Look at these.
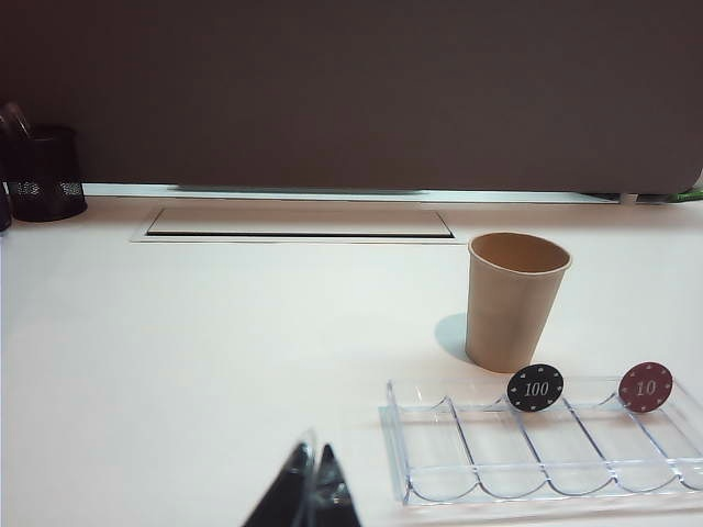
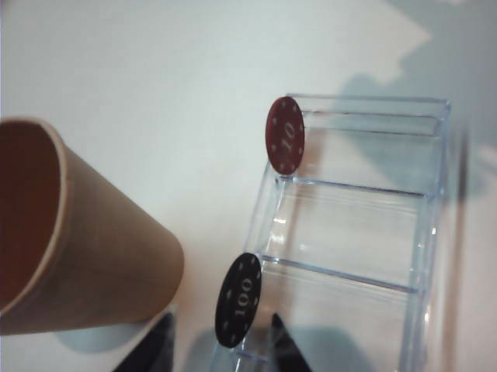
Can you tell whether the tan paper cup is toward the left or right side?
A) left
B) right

A

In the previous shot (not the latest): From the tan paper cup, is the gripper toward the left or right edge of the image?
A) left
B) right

A

